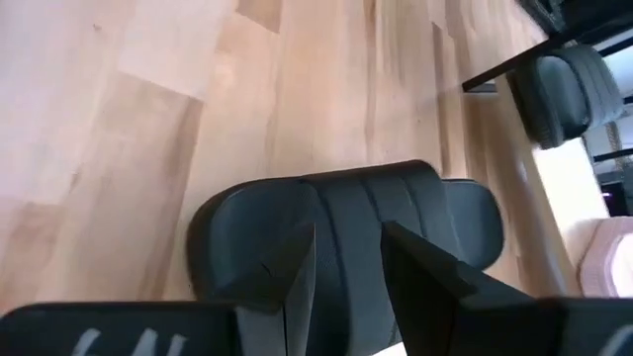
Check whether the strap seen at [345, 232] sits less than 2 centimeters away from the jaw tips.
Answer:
no
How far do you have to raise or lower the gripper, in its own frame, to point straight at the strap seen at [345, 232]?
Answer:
down: 2.1 centimeters
